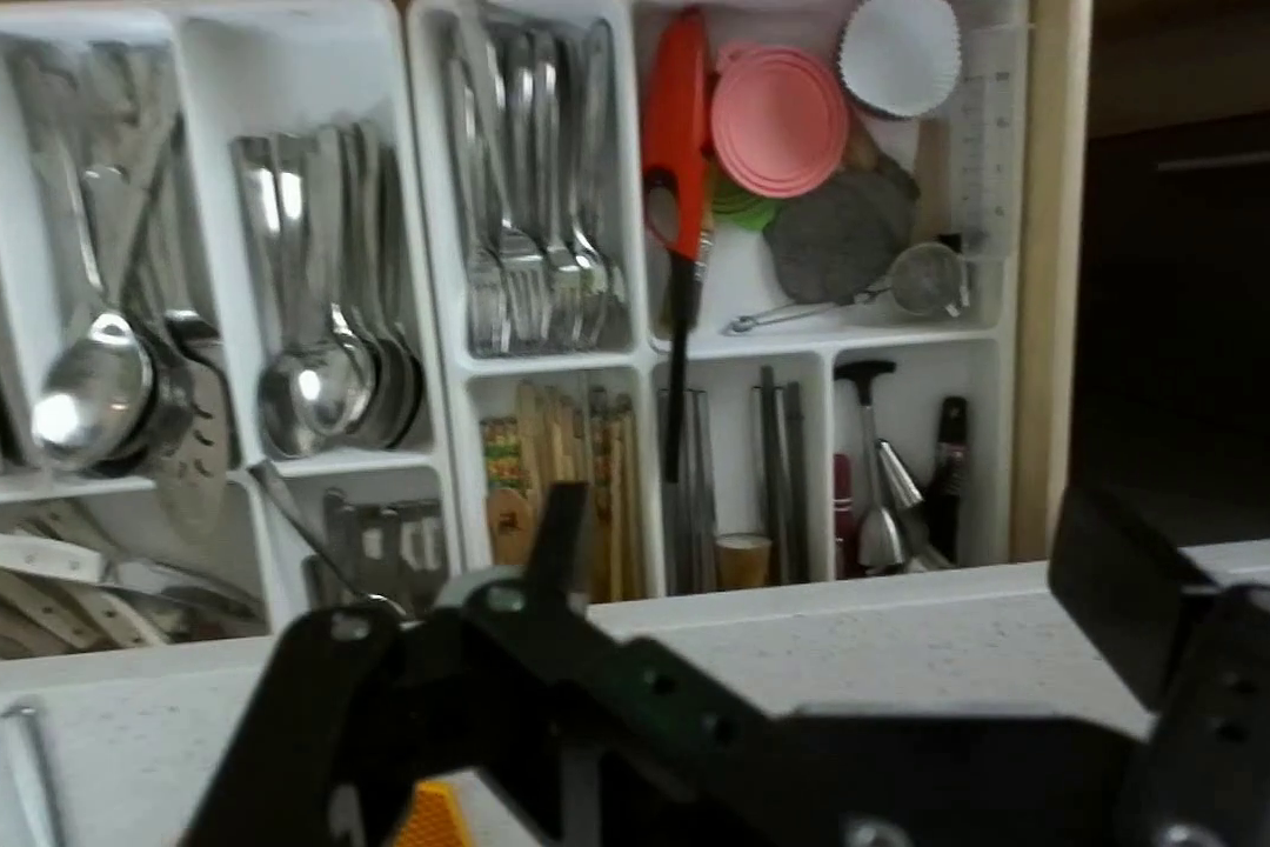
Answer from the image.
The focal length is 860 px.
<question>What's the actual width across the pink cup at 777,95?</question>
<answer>Something like 90 millimeters.</answer>
